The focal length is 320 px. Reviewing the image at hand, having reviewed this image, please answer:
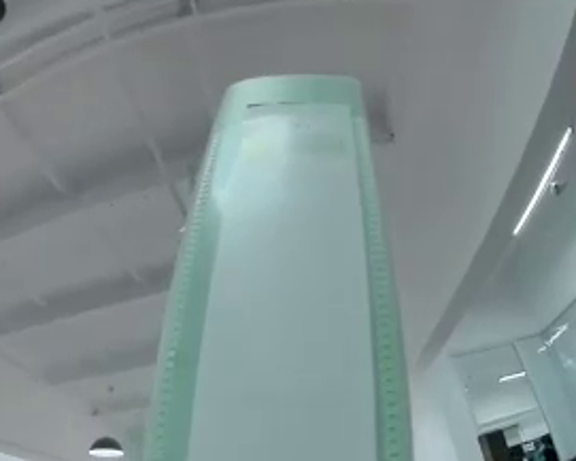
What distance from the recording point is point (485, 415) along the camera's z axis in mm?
2705

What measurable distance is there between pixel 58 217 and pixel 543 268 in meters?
4.883

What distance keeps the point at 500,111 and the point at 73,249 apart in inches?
142.76

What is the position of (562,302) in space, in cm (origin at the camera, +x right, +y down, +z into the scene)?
(292.6, 56.5, 273.2)

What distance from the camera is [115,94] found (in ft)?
7.399

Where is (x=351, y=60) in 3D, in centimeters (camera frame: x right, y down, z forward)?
(44.5, -127.3, 238.1)

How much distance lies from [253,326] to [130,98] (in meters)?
2.689

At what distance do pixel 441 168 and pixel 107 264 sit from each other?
10.738 ft

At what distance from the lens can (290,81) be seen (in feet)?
0.428

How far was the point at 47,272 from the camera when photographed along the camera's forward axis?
3.144 m

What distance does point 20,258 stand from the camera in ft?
9.447

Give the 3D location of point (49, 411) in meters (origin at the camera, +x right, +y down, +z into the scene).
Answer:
(-4.103, 2.694, 4.111)

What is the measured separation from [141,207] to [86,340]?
245.2cm

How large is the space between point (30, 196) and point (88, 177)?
0.611 m

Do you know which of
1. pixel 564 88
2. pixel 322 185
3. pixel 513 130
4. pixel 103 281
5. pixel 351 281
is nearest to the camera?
pixel 351 281

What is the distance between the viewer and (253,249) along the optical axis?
8.8cm

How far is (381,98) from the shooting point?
8.676ft

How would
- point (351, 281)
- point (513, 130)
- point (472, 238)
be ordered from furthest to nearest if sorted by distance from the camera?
point (472, 238)
point (513, 130)
point (351, 281)

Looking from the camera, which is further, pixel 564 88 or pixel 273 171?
pixel 564 88

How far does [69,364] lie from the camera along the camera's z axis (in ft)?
13.691

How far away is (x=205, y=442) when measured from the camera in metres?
0.057

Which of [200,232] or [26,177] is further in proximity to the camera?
[26,177]

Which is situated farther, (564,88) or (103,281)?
(103,281)
